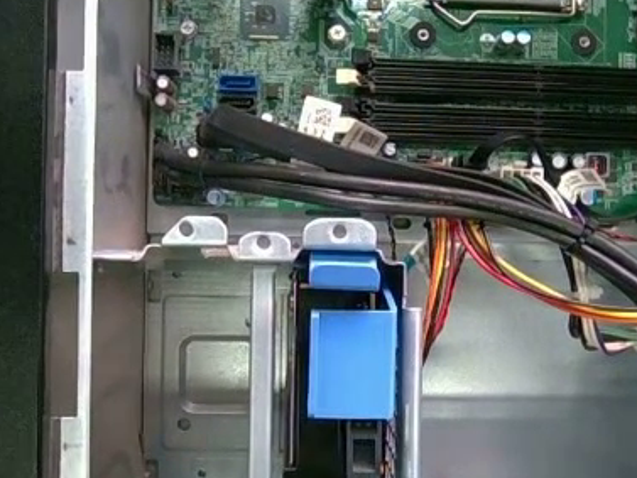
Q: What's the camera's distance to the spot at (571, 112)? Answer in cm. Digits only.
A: 29.6
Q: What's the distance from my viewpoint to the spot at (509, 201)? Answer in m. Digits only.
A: 0.237
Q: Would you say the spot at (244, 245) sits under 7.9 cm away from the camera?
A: No
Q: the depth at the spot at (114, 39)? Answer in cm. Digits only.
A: 24.2
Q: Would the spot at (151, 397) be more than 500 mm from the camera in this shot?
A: No
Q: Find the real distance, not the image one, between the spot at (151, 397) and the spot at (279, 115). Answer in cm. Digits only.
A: 14.1
